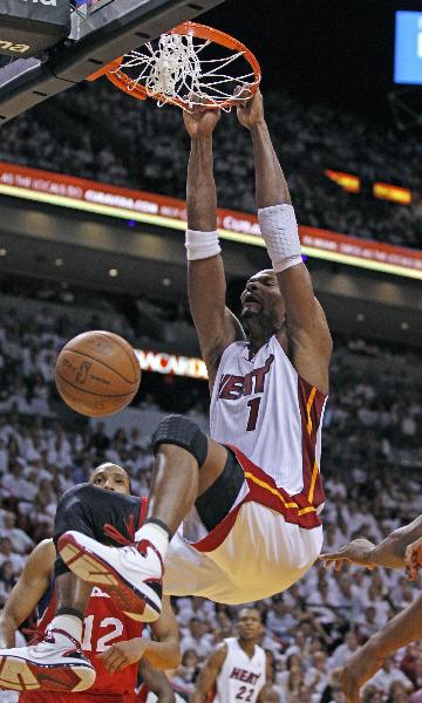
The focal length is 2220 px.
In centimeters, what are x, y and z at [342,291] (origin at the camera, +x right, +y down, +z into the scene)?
(232, -106, 3913)

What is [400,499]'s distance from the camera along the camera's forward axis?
1412 inches

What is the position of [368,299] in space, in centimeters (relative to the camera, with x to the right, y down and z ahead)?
(282, -93, 3980)

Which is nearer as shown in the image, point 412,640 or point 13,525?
point 412,640

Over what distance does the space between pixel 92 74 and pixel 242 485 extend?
81.7 inches

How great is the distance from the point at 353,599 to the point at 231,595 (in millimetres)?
19356

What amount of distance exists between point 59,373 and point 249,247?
27.8 meters

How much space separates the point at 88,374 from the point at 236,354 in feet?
3.30

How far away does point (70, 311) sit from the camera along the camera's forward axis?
3845cm

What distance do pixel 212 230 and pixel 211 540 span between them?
7.14 ft

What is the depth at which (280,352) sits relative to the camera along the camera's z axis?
9.50 m

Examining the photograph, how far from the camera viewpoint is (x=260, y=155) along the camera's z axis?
9965 millimetres

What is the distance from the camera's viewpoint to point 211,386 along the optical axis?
10.0 m

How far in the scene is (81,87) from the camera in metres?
38.9

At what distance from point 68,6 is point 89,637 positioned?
329 cm

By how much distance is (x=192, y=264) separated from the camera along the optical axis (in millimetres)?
10254

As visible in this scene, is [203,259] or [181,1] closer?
[181,1]

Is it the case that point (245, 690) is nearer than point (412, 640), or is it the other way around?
point (412, 640)

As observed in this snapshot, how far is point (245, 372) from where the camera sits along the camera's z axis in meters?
9.59

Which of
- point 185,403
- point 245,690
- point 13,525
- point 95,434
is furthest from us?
point 185,403

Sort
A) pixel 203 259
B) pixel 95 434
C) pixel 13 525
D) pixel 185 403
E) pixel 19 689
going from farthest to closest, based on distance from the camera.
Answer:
pixel 185 403, pixel 95 434, pixel 13 525, pixel 203 259, pixel 19 689

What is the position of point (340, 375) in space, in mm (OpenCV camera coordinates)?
(2463, 457, 42252)

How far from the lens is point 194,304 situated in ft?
33.3
